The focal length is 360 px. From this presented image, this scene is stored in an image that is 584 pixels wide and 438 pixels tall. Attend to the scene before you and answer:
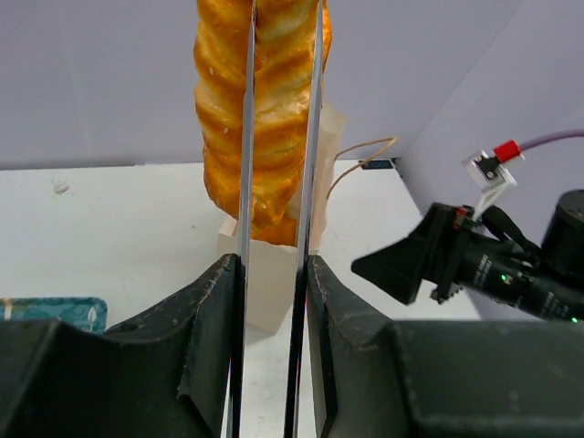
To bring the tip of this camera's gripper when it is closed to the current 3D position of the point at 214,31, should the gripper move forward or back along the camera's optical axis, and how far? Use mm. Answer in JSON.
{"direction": "forward", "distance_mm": 55}

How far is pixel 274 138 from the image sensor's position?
226 millimetres

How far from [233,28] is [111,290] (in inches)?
21.93

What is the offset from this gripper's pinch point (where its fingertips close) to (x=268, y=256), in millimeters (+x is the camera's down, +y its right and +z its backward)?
(25, -14, -286)

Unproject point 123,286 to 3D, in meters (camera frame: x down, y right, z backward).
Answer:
(0.115, -0.287, -0.634)

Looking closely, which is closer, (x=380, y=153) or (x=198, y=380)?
(x=198, y=380)

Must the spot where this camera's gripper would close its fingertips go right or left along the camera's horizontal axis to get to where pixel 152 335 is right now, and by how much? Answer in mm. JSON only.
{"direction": "left", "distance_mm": 20}

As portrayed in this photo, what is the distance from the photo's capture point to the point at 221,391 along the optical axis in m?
0.114

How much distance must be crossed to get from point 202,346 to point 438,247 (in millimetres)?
299

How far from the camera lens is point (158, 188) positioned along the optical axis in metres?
0.768

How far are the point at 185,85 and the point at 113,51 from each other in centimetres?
13.3

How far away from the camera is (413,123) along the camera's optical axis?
0.961 metres

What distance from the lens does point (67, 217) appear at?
677 mm

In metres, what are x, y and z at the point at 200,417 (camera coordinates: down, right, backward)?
(0.048, -0.021, -0.087)

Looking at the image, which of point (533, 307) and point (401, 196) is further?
point (401, 196)

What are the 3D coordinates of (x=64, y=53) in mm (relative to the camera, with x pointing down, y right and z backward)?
(-264, -345, -554)

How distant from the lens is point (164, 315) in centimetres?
8.3

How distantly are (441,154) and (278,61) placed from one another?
86.7 centimetres

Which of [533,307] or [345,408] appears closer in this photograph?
[345,408]

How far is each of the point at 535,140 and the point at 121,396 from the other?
0.875 meters

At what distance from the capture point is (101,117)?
67.1 centimetres

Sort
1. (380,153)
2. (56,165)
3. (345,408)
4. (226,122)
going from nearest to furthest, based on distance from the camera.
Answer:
1. (345,408)
2. (226,122)
3. (56,165)
4. (380,153)

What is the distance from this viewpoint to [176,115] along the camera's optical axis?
72.1cm

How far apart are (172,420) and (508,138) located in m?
0.902

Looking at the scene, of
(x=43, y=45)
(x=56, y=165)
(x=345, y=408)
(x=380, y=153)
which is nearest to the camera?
(x=345, y=408)

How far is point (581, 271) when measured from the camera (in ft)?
0.906

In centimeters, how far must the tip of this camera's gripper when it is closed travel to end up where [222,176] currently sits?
13.9
